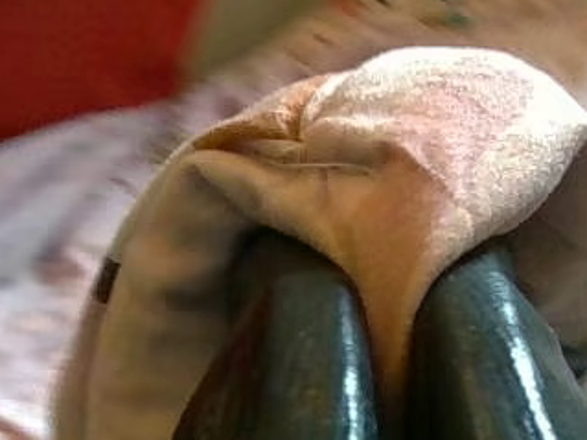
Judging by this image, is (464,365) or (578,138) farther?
(578,138)

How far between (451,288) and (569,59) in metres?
0.990

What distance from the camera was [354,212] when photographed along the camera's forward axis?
0.076 metres

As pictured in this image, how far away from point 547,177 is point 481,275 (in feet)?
0.083

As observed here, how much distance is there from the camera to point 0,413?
0.412 meters

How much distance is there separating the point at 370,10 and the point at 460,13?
13.1cm

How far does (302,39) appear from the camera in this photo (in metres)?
0.991

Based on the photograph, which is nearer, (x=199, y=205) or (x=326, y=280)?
(x=326, y=280)

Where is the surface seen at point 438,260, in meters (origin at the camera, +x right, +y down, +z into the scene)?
(0.014, 0.004, 0.069)

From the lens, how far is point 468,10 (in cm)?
108.3

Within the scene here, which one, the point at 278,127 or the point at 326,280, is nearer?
the point at 326,280

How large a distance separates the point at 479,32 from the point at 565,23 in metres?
0.130

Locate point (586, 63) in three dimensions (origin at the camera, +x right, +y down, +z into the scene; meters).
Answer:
(0.381, -0.204, 0.952)

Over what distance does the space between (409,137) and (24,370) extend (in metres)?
0.466

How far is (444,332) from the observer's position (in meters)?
0.060

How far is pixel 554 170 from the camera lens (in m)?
0.086

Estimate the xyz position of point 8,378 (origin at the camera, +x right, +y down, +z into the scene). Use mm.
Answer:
(-187, 104, 485)

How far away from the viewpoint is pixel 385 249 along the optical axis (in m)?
0.071

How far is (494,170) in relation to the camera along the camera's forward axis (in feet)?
0.266

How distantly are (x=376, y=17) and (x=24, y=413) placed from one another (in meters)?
0.805

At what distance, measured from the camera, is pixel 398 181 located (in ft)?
0.252
